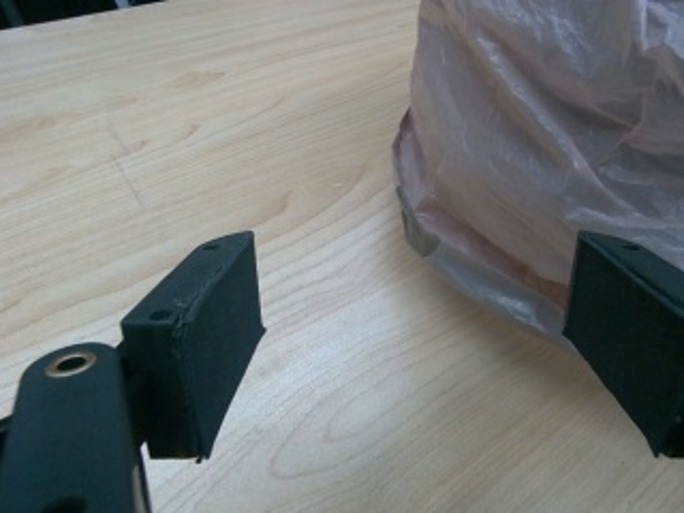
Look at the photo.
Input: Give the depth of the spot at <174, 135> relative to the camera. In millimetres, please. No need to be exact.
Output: 300 millimeters
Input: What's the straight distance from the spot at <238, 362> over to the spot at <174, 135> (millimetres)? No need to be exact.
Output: 243 millimeters
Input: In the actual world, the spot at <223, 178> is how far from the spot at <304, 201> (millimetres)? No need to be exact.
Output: 52 millimeters
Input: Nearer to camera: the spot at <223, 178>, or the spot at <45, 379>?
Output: the spot at <45, 379>
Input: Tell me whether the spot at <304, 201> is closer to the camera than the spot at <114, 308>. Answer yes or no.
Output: no
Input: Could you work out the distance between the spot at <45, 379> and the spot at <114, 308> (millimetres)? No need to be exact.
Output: 152 millimeters
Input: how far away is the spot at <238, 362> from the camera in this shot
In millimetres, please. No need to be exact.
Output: 93 millimeters
